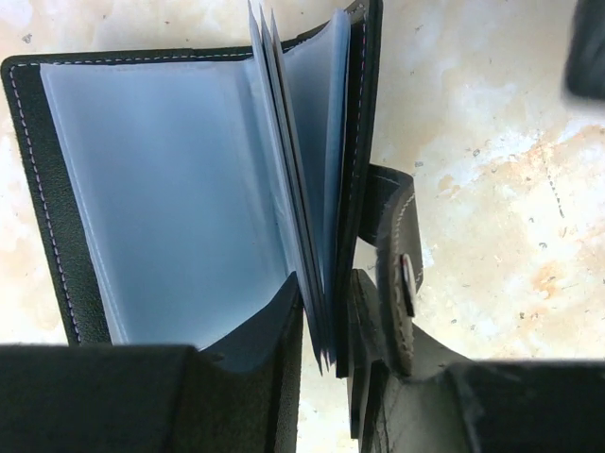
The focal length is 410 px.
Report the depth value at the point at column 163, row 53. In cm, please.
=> It's roughly 15.8 centimeters from the lens.
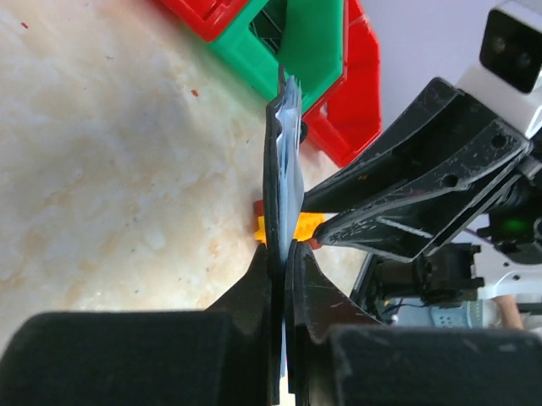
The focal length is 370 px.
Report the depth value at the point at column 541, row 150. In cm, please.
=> It's roughly 25.0 centimeters from the lens.
